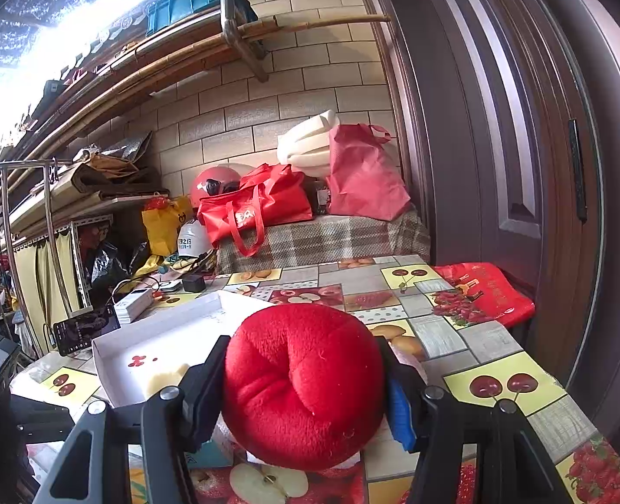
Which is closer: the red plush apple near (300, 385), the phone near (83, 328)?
the red plush apple
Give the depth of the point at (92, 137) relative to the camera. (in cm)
~124.5 cm
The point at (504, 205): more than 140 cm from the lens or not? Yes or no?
no
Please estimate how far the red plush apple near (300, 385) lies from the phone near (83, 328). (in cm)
~56.4 cm
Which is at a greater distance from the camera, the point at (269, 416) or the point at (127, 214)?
the point at (127, 214)
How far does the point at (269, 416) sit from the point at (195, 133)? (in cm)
~142.8 cm
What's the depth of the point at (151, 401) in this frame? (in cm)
~6.3 cm
